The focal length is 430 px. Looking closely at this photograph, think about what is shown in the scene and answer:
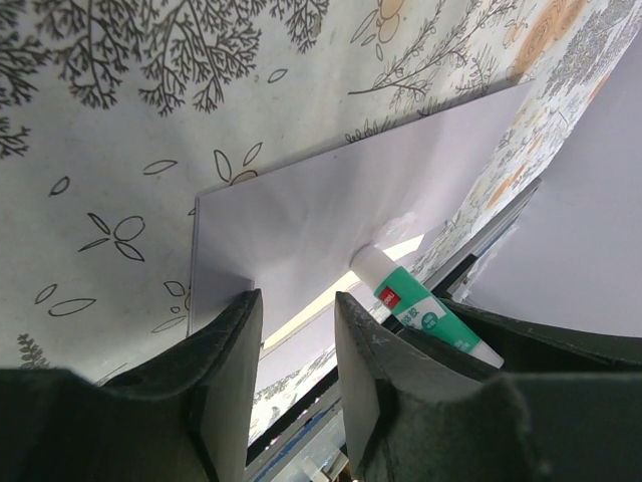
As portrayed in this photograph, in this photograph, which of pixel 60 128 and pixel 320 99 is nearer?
pixel 60 128

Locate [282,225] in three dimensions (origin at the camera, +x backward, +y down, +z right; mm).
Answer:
(-135, -5, -12)

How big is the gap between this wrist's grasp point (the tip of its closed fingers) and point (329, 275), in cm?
5.0

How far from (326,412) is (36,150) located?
15.79 inches

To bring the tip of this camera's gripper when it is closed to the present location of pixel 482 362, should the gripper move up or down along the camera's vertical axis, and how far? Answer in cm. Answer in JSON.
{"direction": "down", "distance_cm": 2.9}

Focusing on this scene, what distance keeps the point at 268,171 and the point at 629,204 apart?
0.658 meters

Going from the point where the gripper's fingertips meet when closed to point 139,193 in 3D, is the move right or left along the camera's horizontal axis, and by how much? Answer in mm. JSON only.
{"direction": "left", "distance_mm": 27}

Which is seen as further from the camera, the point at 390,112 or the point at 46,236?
the point at 390,112

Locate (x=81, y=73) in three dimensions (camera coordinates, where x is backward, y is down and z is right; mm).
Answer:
(-63, -25, -36)

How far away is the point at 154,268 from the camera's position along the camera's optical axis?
0.102 m

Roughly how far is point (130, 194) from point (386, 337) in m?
0.064

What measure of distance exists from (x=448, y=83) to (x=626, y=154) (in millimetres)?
542

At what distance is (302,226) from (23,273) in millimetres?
86

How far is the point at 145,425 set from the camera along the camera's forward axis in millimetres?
46

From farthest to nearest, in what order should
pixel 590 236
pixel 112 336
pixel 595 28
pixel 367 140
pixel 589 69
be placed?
pixel 590 236, pixel 589 69, pixel 595 28, pixel 367 140, pixel 112 336

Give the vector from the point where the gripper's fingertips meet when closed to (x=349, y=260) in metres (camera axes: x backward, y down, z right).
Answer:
(-0.057, -0.011, 0.023)

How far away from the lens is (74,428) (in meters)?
0.034

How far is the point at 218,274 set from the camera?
0.125 m

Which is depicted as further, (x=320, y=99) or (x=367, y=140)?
(x=367, y=140)

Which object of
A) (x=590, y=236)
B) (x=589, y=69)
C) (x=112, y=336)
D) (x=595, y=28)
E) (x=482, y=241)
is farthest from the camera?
(x=590, y=236)

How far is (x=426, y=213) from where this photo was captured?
259 mm

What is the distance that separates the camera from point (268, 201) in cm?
12.2

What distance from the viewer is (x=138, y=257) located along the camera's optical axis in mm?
96

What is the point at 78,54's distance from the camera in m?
0.061

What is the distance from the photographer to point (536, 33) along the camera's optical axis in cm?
21.8

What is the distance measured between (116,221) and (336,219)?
0.303ft

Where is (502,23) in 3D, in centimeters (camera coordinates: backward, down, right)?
(-17.7, -8.7, 7.3)
